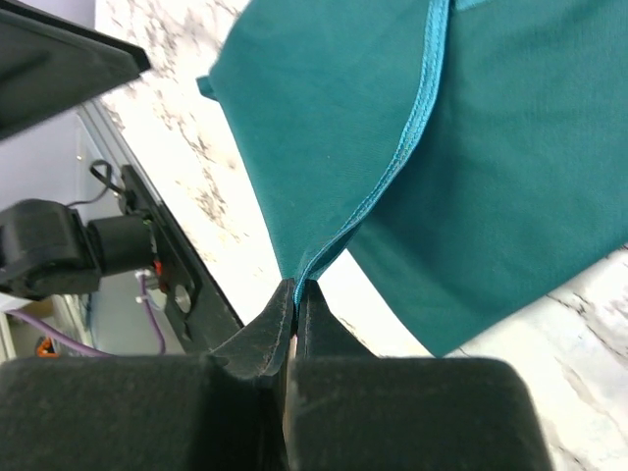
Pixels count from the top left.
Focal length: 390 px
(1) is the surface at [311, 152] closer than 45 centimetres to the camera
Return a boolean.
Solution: true
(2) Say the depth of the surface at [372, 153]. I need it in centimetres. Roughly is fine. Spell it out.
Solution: eighteen centimetres
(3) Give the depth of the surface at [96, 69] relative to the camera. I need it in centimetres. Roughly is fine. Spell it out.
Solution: eighteen centimetres
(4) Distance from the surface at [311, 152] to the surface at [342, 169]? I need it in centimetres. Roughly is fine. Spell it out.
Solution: two centimetres
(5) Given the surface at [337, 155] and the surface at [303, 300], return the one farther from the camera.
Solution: the surface at [337, 155]
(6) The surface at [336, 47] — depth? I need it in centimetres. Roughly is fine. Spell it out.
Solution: nineteen centimetres
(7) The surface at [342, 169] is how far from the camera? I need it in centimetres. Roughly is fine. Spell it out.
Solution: twenty centimetres
